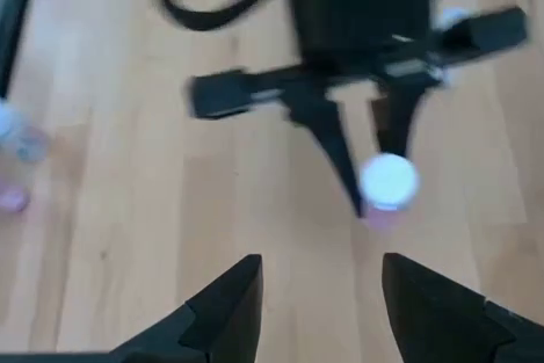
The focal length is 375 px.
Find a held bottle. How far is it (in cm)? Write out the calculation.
Location: (390, 183)
Endpoints: (389, 153), (389, 212)
Apparent size = 212 - 153 = 59 px
Real size ≈ 3.0 cm
Distance from the camera = focal length × real size / apparent size = 375 × 3.0 / 59 = 19.1 cm
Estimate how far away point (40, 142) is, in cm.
33.8
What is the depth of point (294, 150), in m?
0.327
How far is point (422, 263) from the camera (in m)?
0.287
